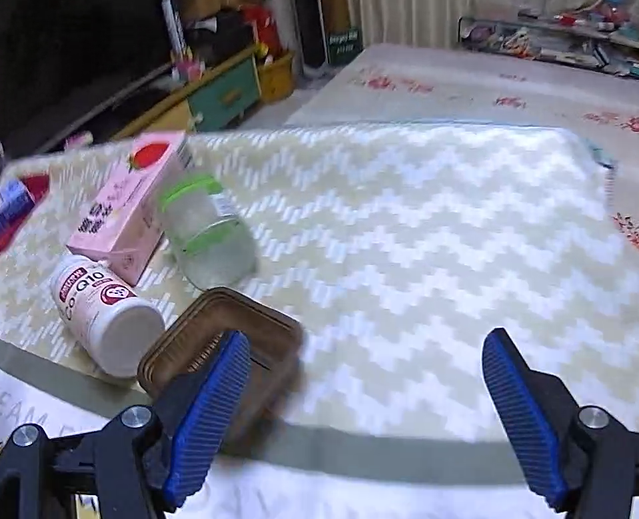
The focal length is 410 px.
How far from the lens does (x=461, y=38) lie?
6.738 feet

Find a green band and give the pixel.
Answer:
[209,230]

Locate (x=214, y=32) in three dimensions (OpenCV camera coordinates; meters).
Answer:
(-0.529, -1.067, 1.704)

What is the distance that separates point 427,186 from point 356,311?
11.0 cm

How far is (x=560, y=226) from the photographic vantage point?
0.743 ft

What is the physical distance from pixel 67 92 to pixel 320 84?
1.378m

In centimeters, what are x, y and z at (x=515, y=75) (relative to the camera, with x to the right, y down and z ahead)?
(93.4, -88.8, 167.2)

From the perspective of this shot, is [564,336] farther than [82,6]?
No

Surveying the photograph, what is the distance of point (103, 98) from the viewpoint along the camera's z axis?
151.0cm

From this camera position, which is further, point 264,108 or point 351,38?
point 351,38

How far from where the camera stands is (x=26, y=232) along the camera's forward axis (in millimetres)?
341

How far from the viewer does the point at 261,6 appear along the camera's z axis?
6.399 ft

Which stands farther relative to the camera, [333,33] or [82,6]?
[333,33]

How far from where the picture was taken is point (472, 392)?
0.584 feet

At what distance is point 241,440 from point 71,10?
1.778 m

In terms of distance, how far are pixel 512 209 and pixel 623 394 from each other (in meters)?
0.140

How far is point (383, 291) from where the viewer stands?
0.758 feet

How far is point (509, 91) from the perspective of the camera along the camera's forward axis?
5.061 ft
